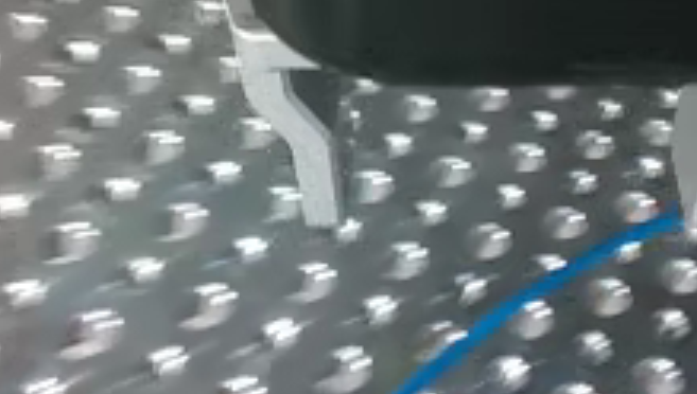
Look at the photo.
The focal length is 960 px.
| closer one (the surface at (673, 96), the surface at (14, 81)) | the surface at (14, 81) |
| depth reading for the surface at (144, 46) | 22.4 cm |
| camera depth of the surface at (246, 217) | 19.7 cm |
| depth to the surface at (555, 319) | 19.4 cm |
